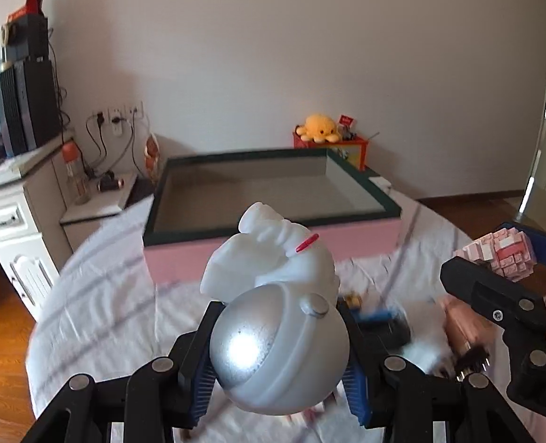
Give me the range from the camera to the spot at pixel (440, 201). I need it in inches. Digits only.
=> 78.3
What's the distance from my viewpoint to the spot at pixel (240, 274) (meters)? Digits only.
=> 0.096
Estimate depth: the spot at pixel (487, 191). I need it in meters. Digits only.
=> 2.103
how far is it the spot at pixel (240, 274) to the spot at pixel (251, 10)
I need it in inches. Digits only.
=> 55.5
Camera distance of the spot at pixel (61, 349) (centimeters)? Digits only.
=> 19.4
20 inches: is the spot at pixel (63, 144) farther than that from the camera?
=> yes
